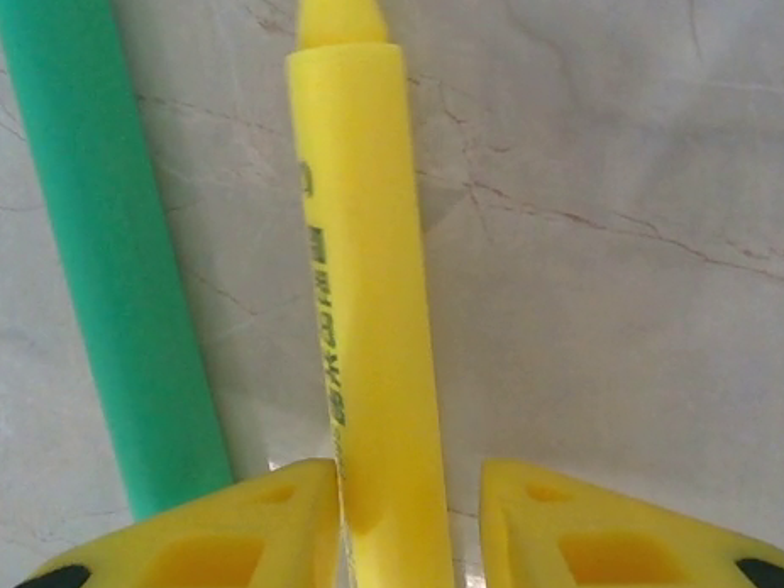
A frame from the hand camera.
Operator: To carry the uncapped yellow highlighter at [366, 294] over to the uncapped green highlighter at [100, 224], should the arm head toward the right side of the frame?
Robot: no
Operator: Suppose the uncapped yellow highlighter at [366, 294] gets packed so it sits right over the uncapped green highlighter at [100, 224]. In the photo, does the uncapped yellow highlighter at [366, 294] move right or left?
Robot: left
